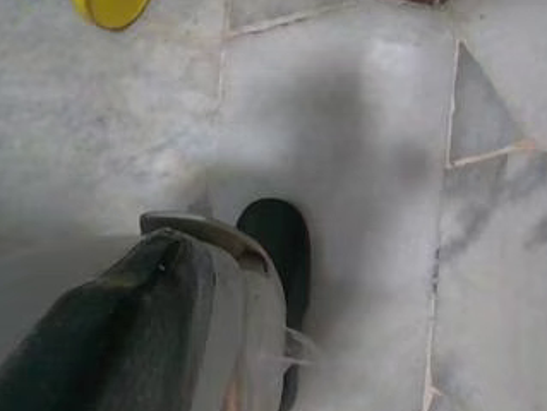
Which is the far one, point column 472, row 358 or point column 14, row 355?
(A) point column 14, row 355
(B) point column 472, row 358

(B)

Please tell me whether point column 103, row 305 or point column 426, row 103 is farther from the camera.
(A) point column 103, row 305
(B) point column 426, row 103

(B)

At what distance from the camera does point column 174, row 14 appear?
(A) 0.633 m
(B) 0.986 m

(A)

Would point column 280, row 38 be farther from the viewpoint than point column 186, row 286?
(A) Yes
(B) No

(A)

